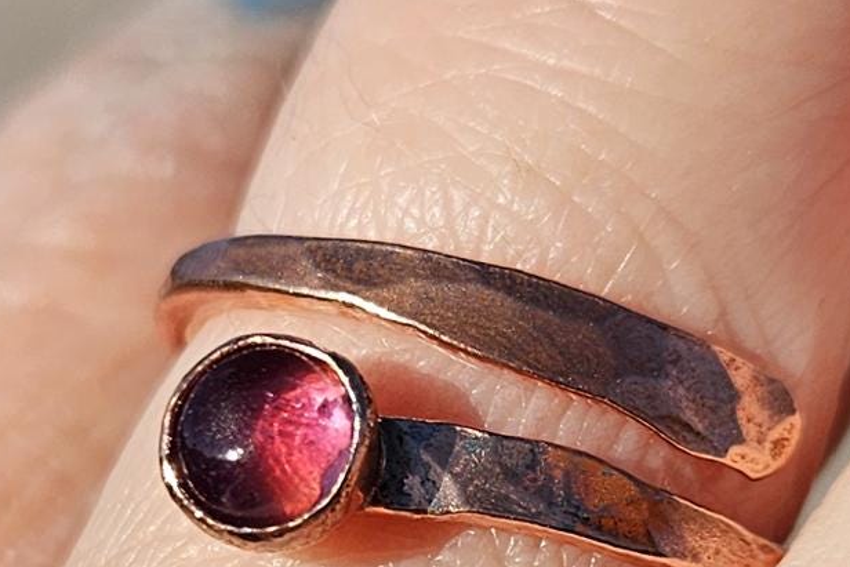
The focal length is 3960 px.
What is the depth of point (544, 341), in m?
0.128
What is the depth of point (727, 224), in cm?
13.2
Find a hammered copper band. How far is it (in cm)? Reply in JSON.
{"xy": [519, 338], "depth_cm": 12.8}
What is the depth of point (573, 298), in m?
0.129
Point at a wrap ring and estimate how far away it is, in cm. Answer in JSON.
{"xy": [445, 475], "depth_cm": 12.7}
